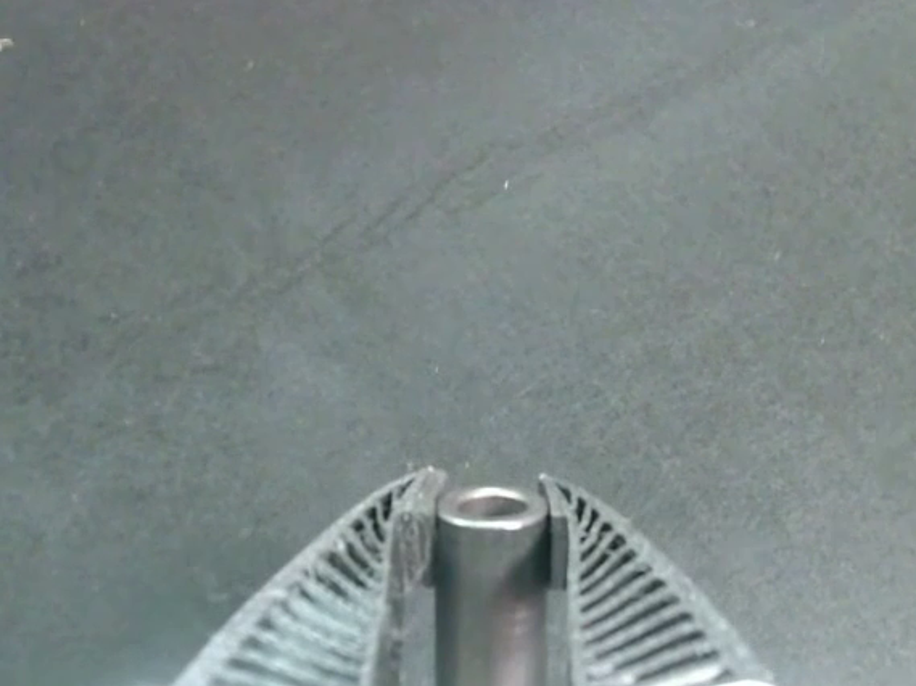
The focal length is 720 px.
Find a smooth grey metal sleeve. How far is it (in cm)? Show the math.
Location: (491, 530)
Edge pixels: (437, 611), (544, 611)
Size in the image = 544 − 437 = 107 px
Real size ≈ 1.9 cm
Distance = focal length × real size ÷ size in the image = 720 × 1.9 ÷ 107 = 12.8 cm
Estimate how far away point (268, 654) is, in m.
0.087
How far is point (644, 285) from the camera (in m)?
0.241
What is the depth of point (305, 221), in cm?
24.1
